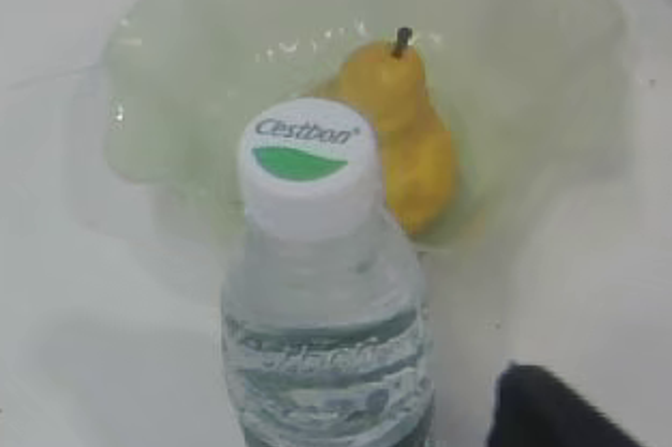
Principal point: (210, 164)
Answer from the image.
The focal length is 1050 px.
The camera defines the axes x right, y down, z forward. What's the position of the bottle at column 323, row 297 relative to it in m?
(0.027, 0.032, 0.253)
